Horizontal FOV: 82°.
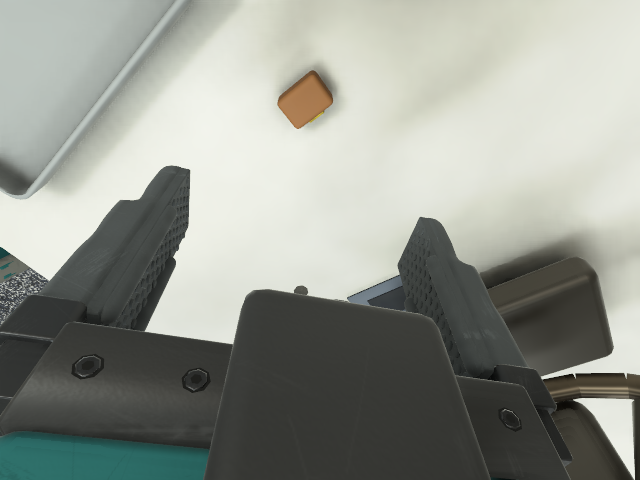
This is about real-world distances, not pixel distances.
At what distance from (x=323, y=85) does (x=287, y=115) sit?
28 mm

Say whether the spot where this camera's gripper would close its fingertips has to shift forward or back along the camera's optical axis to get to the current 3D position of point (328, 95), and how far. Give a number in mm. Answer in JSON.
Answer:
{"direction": "forward", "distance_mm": 68}

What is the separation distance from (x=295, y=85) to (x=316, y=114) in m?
0.021

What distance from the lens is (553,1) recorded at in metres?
0.211

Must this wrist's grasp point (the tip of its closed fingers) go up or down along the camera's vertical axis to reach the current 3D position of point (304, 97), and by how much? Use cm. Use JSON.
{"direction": "up", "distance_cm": 7.9}

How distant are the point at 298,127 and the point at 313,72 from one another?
0.034 meters

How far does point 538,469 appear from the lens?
6.6 centimetres

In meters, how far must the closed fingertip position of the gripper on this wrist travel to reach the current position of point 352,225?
0.146

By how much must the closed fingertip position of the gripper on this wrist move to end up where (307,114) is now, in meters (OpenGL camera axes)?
(-0.001, 0.070, -0.073)

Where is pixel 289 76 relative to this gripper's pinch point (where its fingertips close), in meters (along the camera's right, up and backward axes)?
(-0.012, 0.095, -0.075)

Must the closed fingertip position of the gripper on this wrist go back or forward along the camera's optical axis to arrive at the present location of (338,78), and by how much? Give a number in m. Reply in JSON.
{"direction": "forward", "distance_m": 0.076}

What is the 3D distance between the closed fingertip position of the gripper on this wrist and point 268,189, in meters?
0.130

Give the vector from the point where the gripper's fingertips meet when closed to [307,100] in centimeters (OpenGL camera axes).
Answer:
(-0.1, 7.7, -6.8)

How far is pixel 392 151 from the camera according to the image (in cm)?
26.3

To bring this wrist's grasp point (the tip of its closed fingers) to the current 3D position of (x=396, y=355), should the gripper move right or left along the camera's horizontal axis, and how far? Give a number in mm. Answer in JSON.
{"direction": "right", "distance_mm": 18}

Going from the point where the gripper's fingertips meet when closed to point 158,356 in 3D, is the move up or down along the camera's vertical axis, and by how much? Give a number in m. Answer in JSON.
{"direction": "down", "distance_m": 0.029}

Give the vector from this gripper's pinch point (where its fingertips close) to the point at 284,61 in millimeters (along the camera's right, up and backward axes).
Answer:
(-15, 102, -70)

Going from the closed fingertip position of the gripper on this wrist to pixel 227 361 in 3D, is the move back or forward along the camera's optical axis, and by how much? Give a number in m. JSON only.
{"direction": "back", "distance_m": 0.089}

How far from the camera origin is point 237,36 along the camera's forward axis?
0.719 feet

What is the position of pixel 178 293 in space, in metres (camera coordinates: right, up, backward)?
(-0.131, -0.050, -0.343)
